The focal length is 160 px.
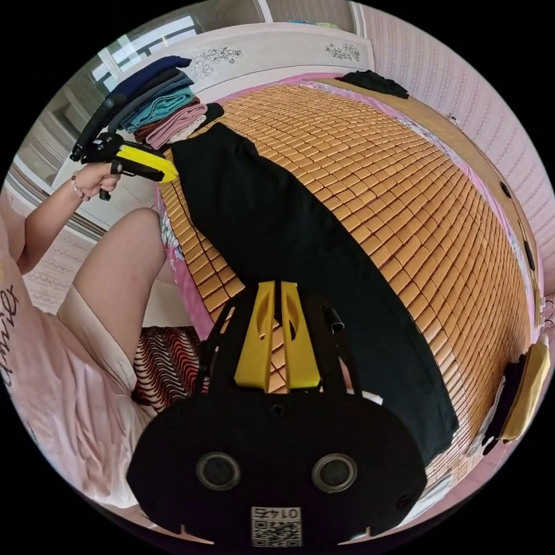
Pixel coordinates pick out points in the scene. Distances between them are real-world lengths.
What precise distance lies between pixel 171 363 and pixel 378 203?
621 millimetres

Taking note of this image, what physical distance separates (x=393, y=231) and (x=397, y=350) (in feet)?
0.685

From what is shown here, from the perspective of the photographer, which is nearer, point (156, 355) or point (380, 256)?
point (380, 256)

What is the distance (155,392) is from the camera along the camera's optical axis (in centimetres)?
25.7

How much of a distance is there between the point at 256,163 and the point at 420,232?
367 mm

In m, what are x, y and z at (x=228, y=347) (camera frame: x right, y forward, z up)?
(-0.024, 0.070, -0.030)

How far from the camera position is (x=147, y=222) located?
1.064ft

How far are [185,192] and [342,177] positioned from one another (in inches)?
14.04

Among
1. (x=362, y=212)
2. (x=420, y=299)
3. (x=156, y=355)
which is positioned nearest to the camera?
(x=420, y=299)

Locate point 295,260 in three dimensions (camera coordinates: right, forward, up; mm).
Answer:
(24, 247, 35)

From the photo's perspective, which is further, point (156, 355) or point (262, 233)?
point (156, 355)

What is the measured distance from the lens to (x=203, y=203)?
293 millimetres

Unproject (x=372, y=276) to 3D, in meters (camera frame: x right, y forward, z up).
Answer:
(0.150, 0.239, 0.011)

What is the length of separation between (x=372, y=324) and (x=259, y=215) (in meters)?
0.261

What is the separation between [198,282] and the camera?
26.4 cm

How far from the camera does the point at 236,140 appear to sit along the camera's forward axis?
0.321m

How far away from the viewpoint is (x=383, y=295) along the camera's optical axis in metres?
0.234

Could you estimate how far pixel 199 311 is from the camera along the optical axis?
0.852 ft

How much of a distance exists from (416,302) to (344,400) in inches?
10.56

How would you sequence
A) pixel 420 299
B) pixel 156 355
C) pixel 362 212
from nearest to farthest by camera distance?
pixel 420 299 < pixel 362 212 < pixel 156 355

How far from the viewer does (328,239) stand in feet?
0.824

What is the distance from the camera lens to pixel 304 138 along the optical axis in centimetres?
32.4

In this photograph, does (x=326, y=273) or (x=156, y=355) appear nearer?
(x=326, y=273)
